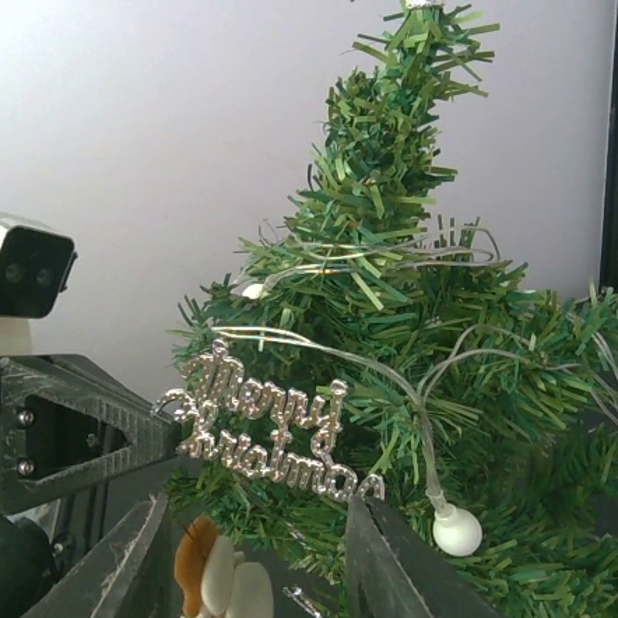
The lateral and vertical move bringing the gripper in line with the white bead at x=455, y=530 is 0.066 m to the right and 0.065 m down.
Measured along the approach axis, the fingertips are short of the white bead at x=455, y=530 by 0.064 m.
